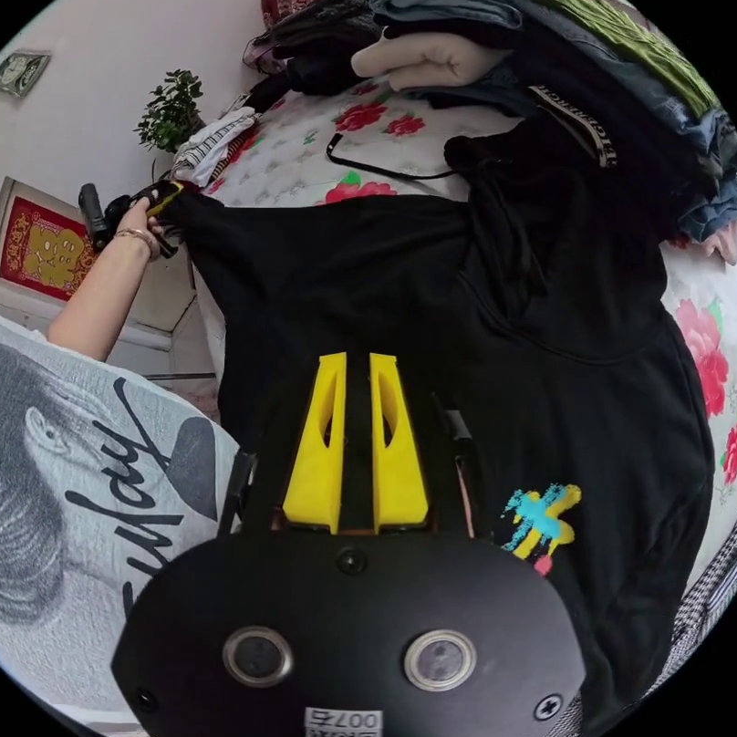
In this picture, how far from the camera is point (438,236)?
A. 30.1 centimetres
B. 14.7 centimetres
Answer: A. 30.1 centimetres
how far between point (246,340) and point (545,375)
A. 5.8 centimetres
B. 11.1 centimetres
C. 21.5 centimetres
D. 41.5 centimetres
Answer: D. 41.5 centimetres
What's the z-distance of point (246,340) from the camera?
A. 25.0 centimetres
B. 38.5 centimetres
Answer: B. 38.5 centimetres
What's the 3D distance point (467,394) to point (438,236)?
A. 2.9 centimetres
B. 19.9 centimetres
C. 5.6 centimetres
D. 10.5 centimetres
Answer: B. 19.9 centimetres
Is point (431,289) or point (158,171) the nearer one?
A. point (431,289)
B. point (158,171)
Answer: A. point (431,289)
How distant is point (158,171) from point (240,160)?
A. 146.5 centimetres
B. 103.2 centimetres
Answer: B. 103.2 centimetres
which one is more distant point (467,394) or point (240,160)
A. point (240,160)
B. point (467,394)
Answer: A. point (240,160)
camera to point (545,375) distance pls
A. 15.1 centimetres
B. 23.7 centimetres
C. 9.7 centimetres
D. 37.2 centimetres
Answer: B. 23.7 centimetres
